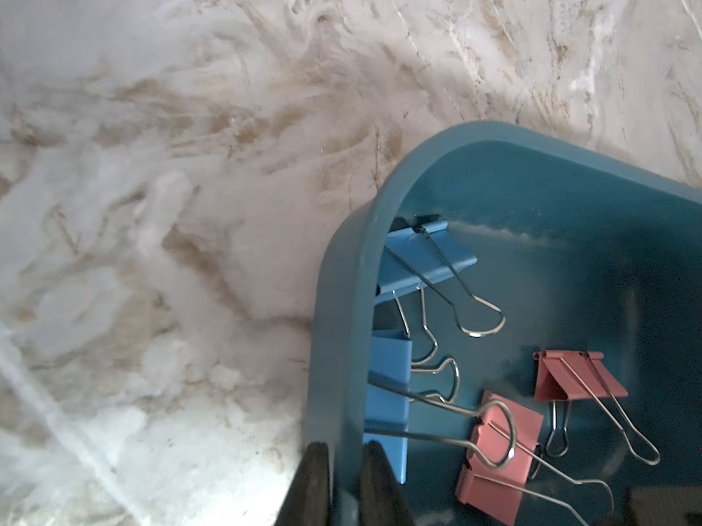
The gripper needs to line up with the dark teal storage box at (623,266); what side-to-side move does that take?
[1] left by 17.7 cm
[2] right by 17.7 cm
[2]
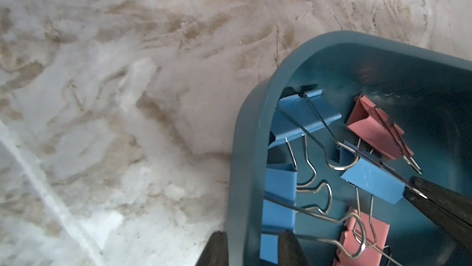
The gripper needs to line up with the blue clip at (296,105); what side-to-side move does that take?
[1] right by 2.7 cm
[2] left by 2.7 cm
[1]
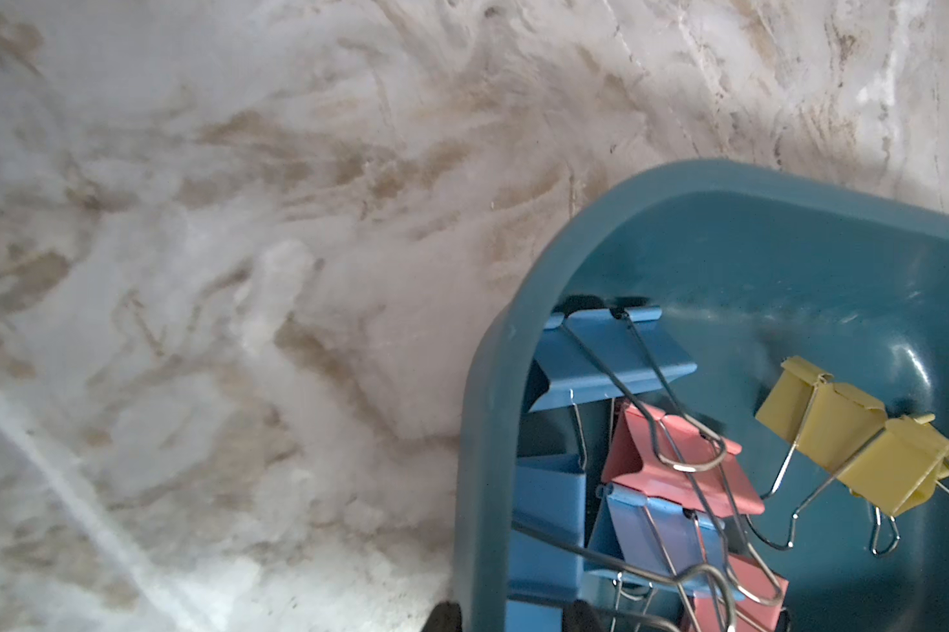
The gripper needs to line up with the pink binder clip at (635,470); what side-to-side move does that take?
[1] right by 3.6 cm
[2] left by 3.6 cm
[1]
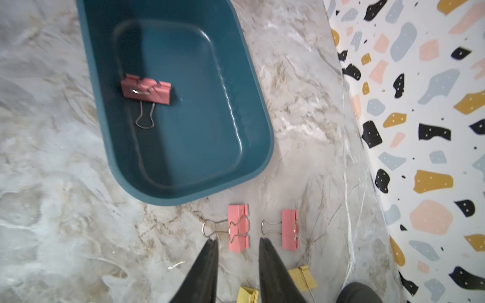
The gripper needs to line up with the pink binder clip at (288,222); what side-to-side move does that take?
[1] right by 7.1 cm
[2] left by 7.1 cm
[1]
